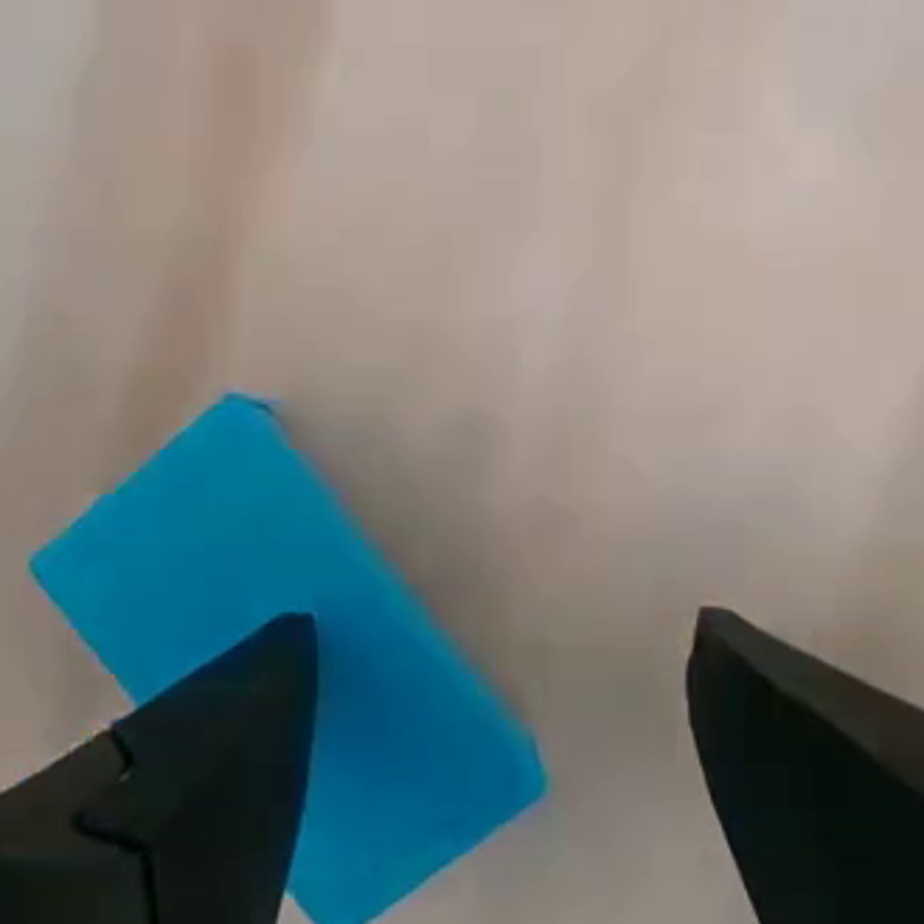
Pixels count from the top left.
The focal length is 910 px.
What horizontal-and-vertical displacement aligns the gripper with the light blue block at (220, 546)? 3.4 cm to the left, then 1.4 cm up.
